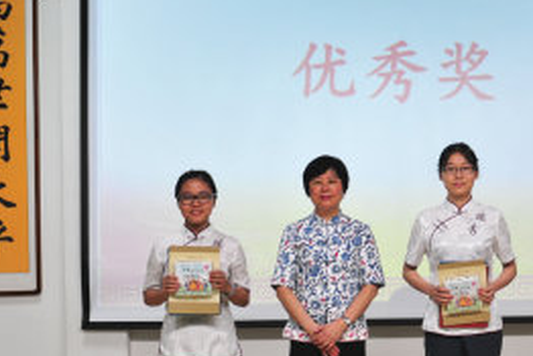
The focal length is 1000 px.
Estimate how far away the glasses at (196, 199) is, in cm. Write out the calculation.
Endpoints: (176, 199), (216, 199)
Actual size ≈ 16.8 cm
Size in pixels = 216 − 176 = 40 px
Distance from the camera = focal length × actual size ÷ size in pixels = 1000 × 16.8 ÷ 40 = 420.0 cm
